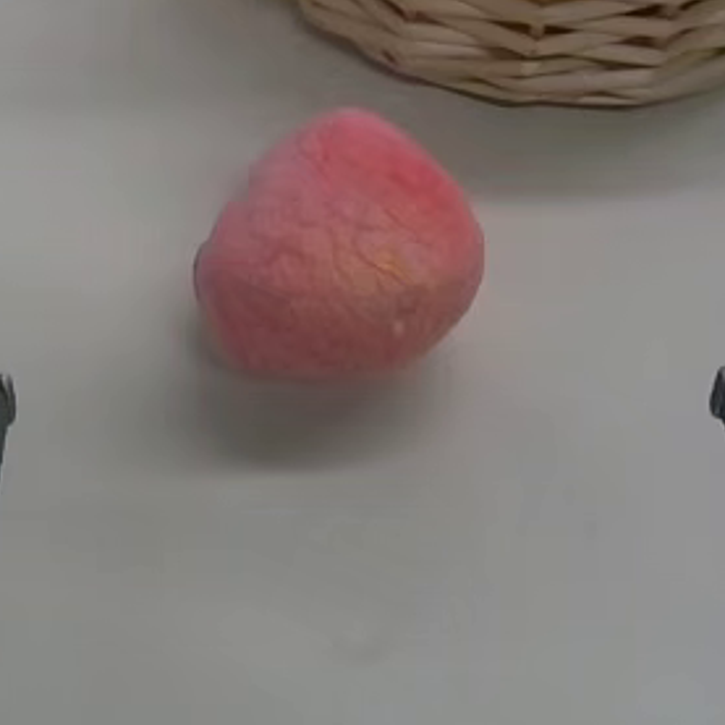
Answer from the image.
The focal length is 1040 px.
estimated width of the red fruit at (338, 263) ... 2.3 inches
